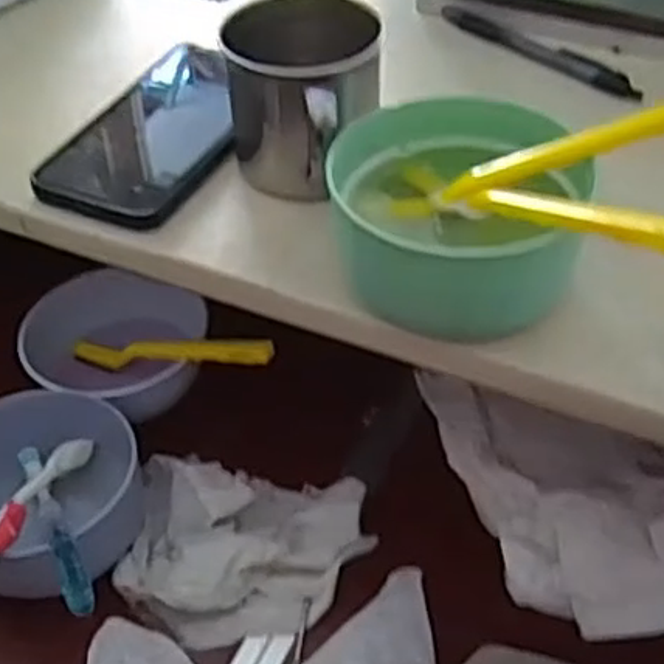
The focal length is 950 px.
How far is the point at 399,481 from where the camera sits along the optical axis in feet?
1.757

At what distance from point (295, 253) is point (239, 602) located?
17.9 centimetres

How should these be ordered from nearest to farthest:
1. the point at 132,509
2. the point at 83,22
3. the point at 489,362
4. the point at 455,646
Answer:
1. the point at 489,362
2. the point at 455,646
3. the point at 132,509
4. the point at 83,22

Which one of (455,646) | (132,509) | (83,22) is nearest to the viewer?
(455,646)

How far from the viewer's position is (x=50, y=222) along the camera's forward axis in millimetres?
478

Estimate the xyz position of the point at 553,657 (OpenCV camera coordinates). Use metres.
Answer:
(0.108, 0.159, 0.454)

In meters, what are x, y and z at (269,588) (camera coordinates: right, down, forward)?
(-0.033, 0.133, 0.482)

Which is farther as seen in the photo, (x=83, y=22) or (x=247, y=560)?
(x=83, y=22)

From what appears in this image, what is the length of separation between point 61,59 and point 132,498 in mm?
278

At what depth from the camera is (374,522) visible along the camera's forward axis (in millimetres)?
518

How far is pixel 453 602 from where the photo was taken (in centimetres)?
48.1

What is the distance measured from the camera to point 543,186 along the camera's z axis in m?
0.422

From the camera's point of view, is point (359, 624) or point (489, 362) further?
point (359, 624)

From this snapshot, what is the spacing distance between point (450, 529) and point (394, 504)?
0.111 feet

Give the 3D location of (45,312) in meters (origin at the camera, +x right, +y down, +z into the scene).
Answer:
(-0.177, -0.012, 0.588)

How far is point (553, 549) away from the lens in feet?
1.587

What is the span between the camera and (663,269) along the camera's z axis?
0.537 m

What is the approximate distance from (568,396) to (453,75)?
0.251 metres

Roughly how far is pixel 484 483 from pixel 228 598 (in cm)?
15.5

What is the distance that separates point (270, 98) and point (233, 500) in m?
0.211

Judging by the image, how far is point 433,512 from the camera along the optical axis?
52.4 cm

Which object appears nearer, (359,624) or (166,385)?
(359,624)

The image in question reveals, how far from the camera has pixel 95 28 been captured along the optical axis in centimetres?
62.3
